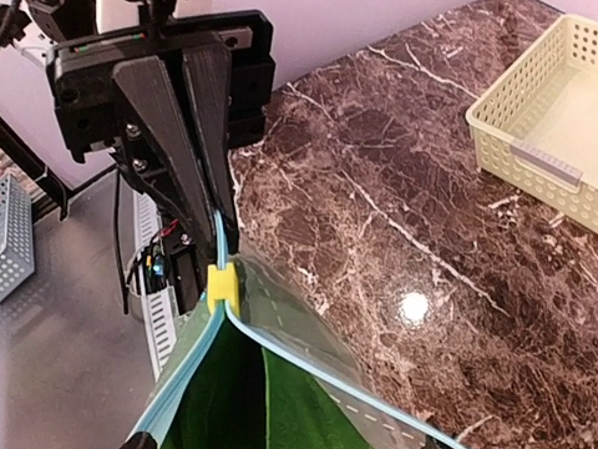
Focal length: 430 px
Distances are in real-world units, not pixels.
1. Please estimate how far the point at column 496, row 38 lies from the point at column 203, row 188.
676 mm
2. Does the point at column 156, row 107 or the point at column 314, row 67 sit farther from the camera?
The point at column 314, row 67
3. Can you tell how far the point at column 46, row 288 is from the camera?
618 mm
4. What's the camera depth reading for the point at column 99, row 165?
755 mm
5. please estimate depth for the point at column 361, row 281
445 mm
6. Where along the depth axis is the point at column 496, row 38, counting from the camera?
623 mm
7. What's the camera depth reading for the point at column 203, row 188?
143 mm
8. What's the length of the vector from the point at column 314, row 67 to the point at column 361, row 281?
450 mm
